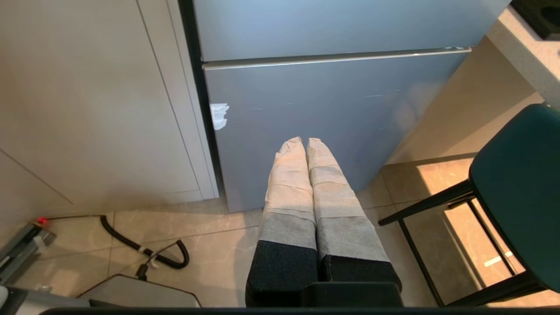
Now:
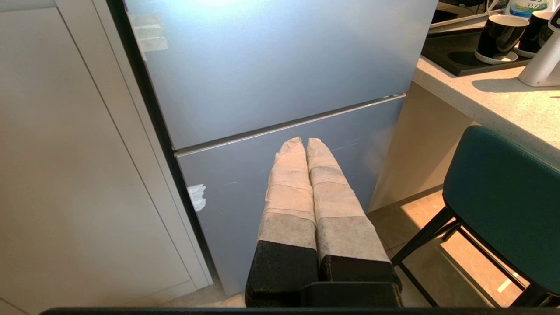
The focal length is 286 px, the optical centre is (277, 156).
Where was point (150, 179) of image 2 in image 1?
[173, 87]
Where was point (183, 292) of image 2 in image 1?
[190, 198]
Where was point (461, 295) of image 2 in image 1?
[447, 260]
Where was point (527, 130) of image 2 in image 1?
out of view
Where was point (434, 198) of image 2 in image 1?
[454, 165]
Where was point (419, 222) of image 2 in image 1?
[430, 185]
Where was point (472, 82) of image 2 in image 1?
[558, 51]
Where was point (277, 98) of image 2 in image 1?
[325, 25]
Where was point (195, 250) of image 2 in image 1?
[208, 164]
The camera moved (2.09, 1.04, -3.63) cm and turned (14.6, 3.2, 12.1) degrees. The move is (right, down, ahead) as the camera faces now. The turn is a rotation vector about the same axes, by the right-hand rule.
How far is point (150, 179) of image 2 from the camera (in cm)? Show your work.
In image 1: (173, 87)
Lens distortion: small
Corrected for the turn = (173, 87) rotated by (-14.6, -3.2, -12.1) degrees = (152, 185)
Disparity in y = 185 − 179 = 6 px, too small to triangulate
Depth by eye ≈ 72.4 cm
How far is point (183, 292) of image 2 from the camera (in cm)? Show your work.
In image 1: (190, 198)
Lens distortion: small
Corrected for the turn = (190, 198) rotated by (-14.6, -3.2, -12.1) degrees = (184, 300)
Disparity in y = 300 − 292 = 8 px, too small to triangulate
Depth by eye ≈ 114.5 cm
